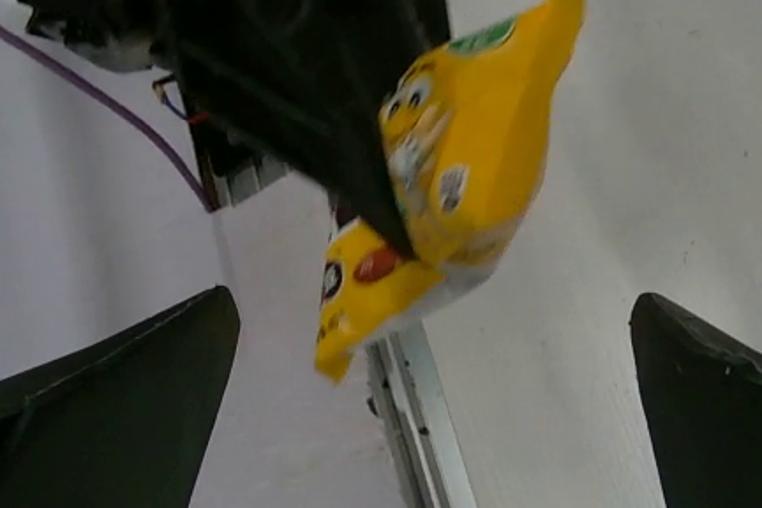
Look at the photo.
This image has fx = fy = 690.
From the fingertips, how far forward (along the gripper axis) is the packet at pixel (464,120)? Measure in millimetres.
24 millimetres from the fingertips.
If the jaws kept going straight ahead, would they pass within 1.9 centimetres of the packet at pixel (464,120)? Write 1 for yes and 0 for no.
0
